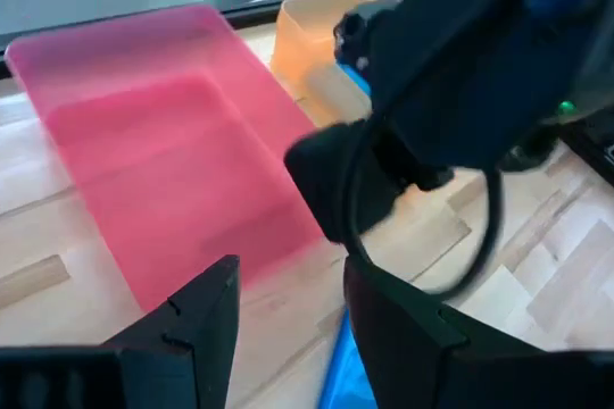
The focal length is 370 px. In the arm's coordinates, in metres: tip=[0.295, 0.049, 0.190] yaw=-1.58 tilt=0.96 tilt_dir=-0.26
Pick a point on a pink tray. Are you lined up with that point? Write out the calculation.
Pink tray: at (168, 113)
Where the gripper would land if lowered straight down: (185, 372)
Offset right in the image ~ -0.045 m
Offset up in the image ~ 0.243 m
Image right, in the arm's axes = (cos(yaw), sin(yaw)) = (cos(-1.58), sin(-1.58)) = (-0.009, -1.000)
Image up, in the arm's axes = (-sin(yaw), cos(yaw)) = (1.000, -0.009)
Move = offset right * image right + offset up * image up = -0.045 * (-0.009, -1.000) + 0.243 * (1.000, -0.009) = (0.243, 0.043) m
New position = tip + move = (0.295, 0.049) + (0.243, 0.043) = (0.538, 0.092) m
Length of the move = sqrt(0.243**2 + 0.043**2) = 0.247 m
Lined up (within 0.02 m)? 0.247 >= 0.02, so no
